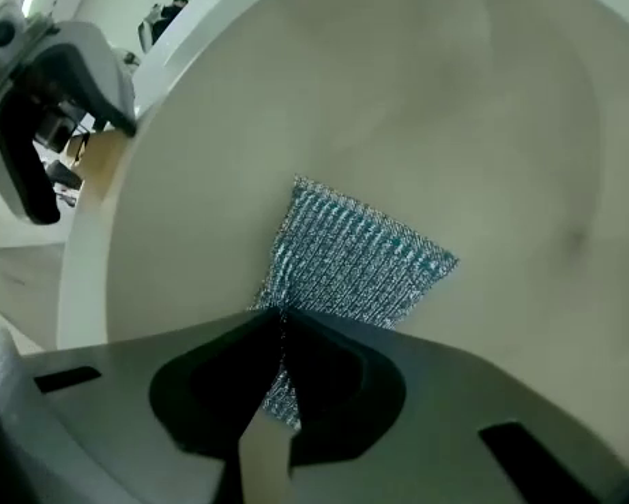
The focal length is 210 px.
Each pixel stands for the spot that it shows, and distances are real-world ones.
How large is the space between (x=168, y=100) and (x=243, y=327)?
12.0 centimetres

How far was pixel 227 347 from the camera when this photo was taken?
6.9 cm

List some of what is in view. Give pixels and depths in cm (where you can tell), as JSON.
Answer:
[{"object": "pan", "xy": [491, 85]}, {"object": "teal scrubber", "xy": [363, 253], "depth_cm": 12.2}]

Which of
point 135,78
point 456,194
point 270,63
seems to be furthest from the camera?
point 135,78

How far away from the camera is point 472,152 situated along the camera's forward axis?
0.098 meters

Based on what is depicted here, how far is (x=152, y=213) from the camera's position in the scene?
8.6 cm

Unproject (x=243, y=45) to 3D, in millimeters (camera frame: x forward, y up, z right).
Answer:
(72, 109, -35)

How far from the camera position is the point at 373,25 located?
0.075 metres

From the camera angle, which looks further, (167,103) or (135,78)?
(135,78)

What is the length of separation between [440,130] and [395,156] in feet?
0.106

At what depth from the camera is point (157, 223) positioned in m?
0.089

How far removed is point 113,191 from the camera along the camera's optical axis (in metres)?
0.077

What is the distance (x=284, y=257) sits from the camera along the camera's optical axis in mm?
128

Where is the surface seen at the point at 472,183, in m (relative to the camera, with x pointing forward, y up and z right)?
(0.102, 0.035, 0.093)

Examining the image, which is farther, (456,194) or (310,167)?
(310,167)

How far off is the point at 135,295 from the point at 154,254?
2.4cm

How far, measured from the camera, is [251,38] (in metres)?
0.071
